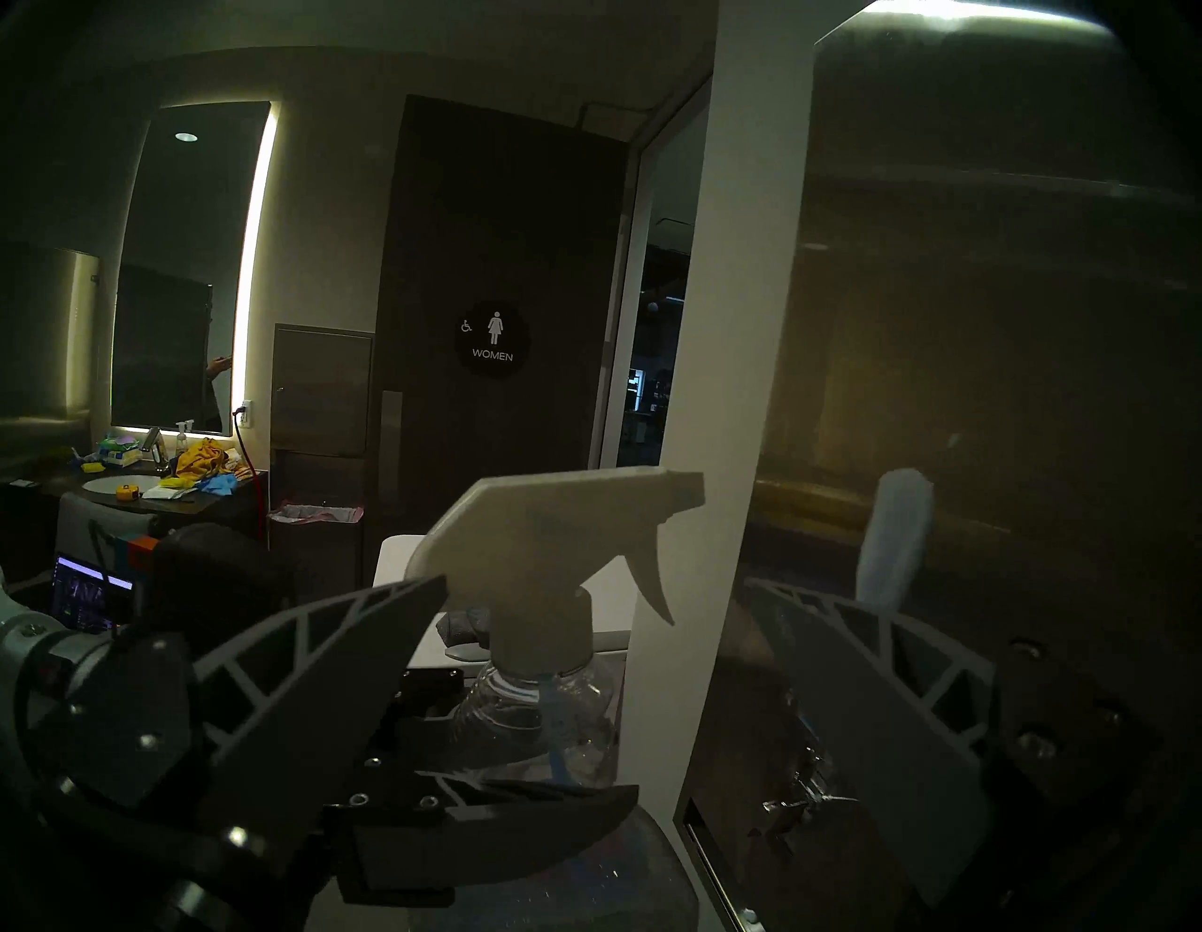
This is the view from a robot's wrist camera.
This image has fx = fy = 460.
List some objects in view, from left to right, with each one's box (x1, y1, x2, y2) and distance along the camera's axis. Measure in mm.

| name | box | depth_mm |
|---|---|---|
| lighted wall mirror | [111, 101, 274, 435] | 1764 |
| yellow cloth | [160, 438, 226, 489] | 1519 |
| blue cloth | [196, 474, 238, 496] | 1493 |
| dark door | [366, 96, 626, 570] | 1706 |
| women restroom sign | [455, 301, 530, 379] | 1781 |

